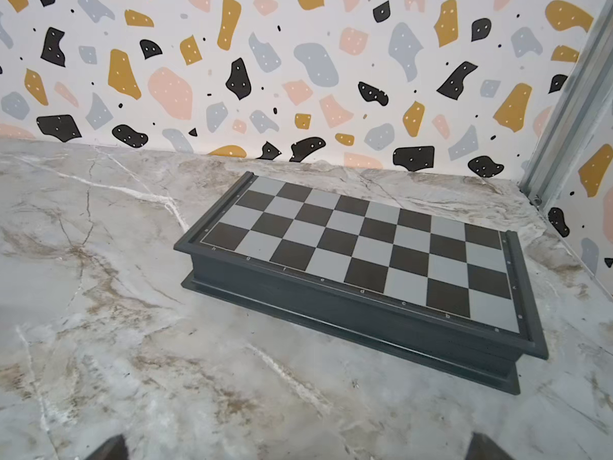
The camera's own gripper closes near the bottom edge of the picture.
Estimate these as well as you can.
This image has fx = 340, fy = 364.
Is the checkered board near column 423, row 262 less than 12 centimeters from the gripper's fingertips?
No.

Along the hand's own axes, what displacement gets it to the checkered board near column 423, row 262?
9.0 centimeters to the right; 2.7 centimeters down; 16.4 centimeters forward.

